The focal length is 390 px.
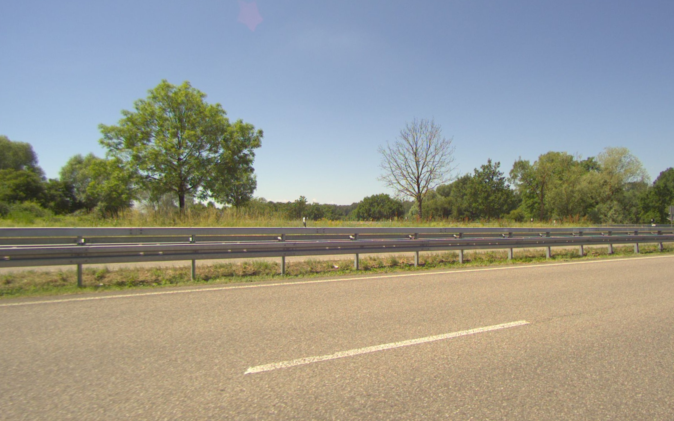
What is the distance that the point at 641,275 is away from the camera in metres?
9.05

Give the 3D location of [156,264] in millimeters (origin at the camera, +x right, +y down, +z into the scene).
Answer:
(-3992, 1143, 8563)

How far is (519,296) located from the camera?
6653mm

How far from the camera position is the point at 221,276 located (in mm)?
7725

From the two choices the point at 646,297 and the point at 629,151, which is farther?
the point at 629,151

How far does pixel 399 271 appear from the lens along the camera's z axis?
895 centimetres

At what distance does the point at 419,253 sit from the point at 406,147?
21979 mm

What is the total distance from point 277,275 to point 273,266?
1.20 meters

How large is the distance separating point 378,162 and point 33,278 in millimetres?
29689

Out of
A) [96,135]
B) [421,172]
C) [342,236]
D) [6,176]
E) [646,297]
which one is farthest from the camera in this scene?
[6,176]

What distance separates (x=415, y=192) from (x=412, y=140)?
4618 millimetres

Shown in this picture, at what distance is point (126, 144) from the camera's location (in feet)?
80.7

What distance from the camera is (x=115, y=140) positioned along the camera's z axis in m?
23.3

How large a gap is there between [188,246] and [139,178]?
18.0 metres

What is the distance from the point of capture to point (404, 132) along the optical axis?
3449cm

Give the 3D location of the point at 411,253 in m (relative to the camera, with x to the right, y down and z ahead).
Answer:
(2.27, 1.26, 11.75)

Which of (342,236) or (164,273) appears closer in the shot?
(164,273)

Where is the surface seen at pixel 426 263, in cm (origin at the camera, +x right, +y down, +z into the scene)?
(244, 137, 1043)

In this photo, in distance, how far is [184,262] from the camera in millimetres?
8882

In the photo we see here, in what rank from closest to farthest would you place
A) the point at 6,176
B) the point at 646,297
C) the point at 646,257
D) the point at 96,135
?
the point at 646,297 < the point at 646,257 < the point at 96,135 < the point at 6,176

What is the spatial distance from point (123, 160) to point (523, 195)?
2755 inches

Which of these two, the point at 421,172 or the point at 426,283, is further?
the point at 421,172

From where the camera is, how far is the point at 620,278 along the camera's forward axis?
28.4 ft
